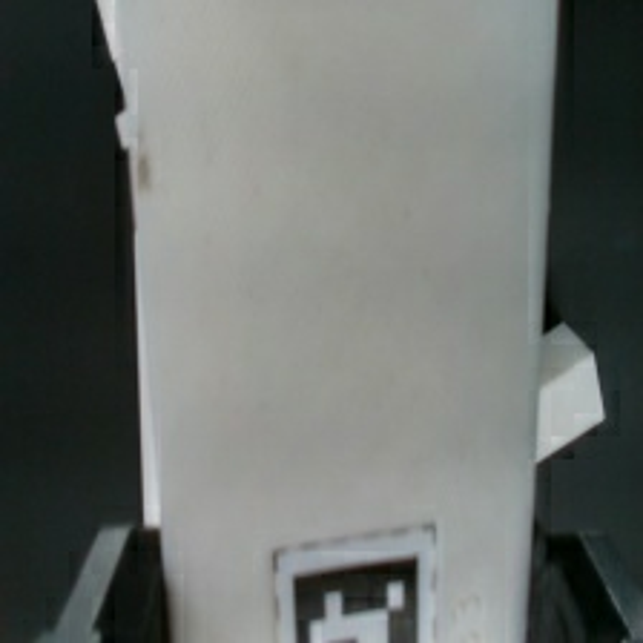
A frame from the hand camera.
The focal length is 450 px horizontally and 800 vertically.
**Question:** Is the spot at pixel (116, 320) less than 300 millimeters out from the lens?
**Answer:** yes

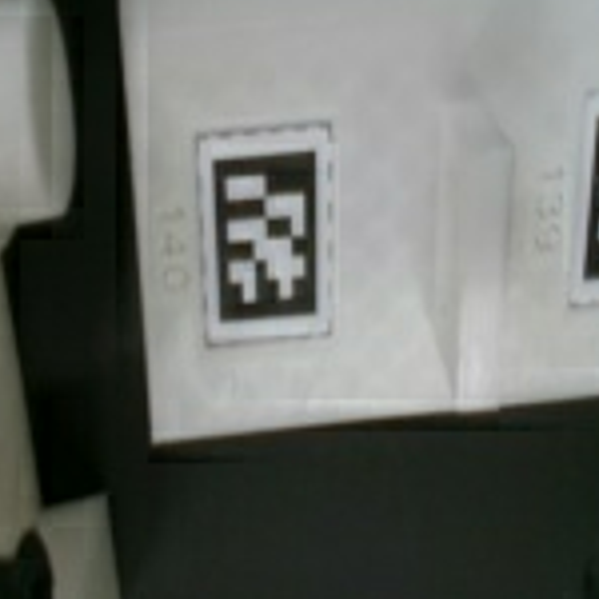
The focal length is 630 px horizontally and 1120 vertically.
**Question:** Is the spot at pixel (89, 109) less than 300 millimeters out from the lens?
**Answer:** yes

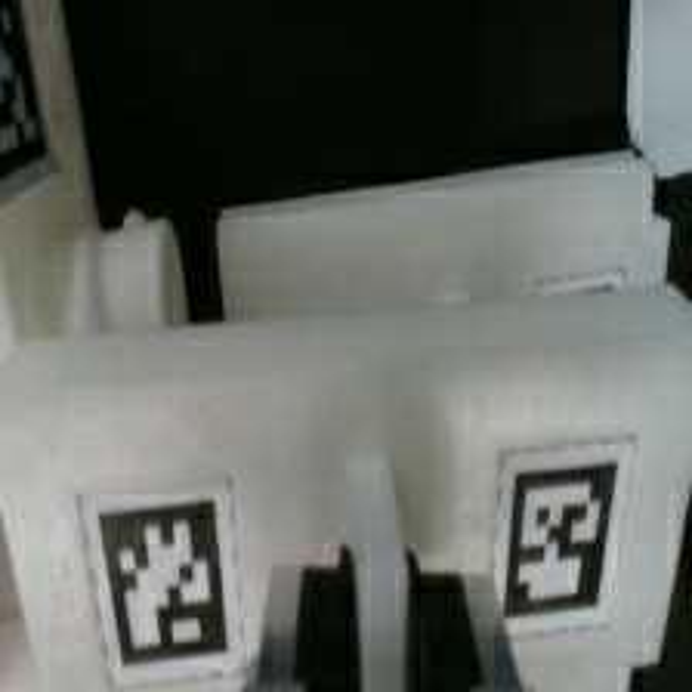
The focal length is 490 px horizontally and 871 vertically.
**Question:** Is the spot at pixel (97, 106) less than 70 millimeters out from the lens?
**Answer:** no

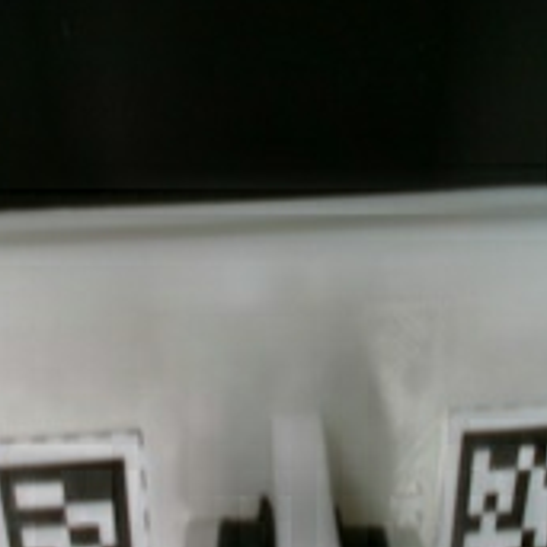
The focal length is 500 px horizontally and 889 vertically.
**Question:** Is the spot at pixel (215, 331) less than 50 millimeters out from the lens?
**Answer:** no

